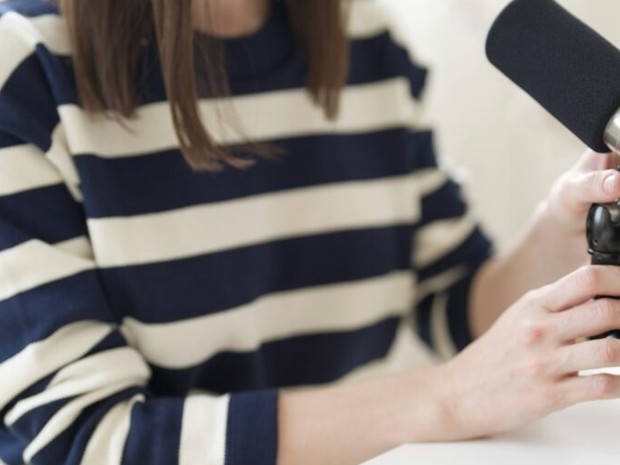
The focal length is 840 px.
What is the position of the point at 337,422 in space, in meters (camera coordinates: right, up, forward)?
(0.02, -0.14, 0.61)

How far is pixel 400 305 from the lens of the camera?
93 cm

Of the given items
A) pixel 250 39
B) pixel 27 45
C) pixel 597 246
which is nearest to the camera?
pixel 597 246

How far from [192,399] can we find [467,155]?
3.43ft

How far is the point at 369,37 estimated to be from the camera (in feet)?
3.03

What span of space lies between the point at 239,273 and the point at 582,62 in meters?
0.38

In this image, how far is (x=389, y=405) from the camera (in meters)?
0.60

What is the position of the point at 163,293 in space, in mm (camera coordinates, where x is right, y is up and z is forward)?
(-125, -52, 728)

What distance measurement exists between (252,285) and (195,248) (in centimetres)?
7

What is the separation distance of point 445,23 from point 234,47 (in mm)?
772

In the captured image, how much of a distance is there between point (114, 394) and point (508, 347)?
11.8 inches

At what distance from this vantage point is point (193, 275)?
749 millimetres

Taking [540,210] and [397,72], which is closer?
[540,210]

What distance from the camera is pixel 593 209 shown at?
0.53 metres

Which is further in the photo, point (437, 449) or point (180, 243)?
point (180, 243)

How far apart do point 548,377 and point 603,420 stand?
57mm

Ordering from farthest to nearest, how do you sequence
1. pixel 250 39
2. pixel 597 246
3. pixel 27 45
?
pixel 250 39
pixel 27 45
pixel 597 246

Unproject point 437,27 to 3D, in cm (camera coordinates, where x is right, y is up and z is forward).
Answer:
(23, 37, 150)

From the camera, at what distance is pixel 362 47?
3.01 feet

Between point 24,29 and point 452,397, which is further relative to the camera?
point 24,29

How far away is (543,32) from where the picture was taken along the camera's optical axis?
545mm

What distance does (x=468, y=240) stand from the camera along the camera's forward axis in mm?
938

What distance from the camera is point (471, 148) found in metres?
1.56
